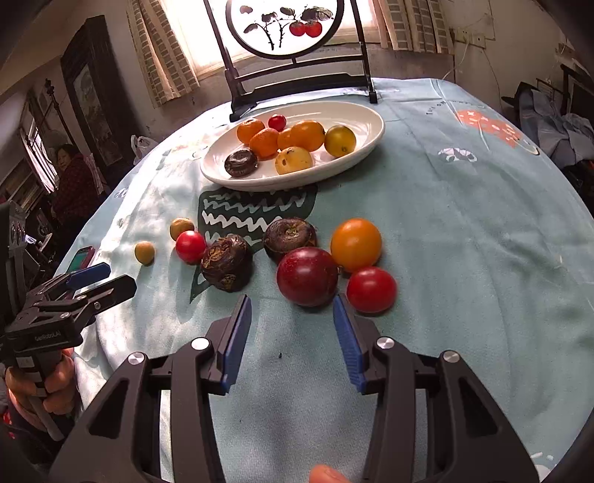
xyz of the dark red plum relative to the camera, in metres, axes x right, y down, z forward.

(0.008, 0.020, 0.131)

